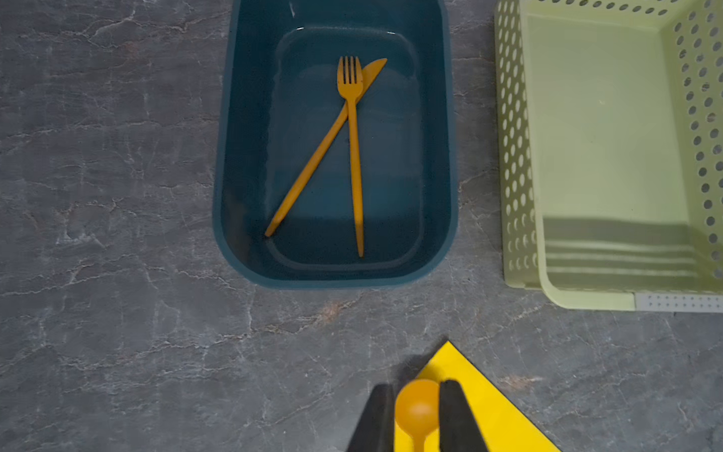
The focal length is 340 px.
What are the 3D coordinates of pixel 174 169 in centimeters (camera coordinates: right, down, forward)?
(-15.6, -4.6, 31.5)

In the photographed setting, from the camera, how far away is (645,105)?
1.009ft

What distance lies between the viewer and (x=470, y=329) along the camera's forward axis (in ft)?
0.929

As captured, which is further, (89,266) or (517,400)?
(89,266)

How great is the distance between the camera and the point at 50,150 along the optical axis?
12.63 inches

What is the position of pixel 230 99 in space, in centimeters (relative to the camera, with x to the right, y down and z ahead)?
(-8.9, -8.3, 25.1)

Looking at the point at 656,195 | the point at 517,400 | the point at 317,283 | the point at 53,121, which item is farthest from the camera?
the point at 53,121

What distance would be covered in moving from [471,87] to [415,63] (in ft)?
0.194

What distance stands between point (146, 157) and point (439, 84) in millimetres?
254

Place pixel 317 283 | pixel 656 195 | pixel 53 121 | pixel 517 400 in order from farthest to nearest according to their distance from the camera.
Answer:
pixel 53 121
pixel 656 195
pixel 517 400
pixel 317 283

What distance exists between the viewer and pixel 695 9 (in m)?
0.281

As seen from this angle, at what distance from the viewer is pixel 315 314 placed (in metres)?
0.290

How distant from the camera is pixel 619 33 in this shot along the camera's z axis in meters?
0.321

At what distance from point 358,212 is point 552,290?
16.1cm

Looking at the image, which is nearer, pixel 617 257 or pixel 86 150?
pixel 617 257

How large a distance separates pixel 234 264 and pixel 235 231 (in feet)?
0.099

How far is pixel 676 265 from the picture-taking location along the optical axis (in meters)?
0.283

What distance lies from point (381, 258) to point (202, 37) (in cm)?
25.6

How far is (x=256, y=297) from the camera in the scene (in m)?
0.294

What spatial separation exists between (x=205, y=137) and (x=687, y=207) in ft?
1.497

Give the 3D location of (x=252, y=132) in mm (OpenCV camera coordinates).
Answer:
(-85, -70, 285)

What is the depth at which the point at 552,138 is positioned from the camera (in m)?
0.304

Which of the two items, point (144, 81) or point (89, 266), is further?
point (144, 81)
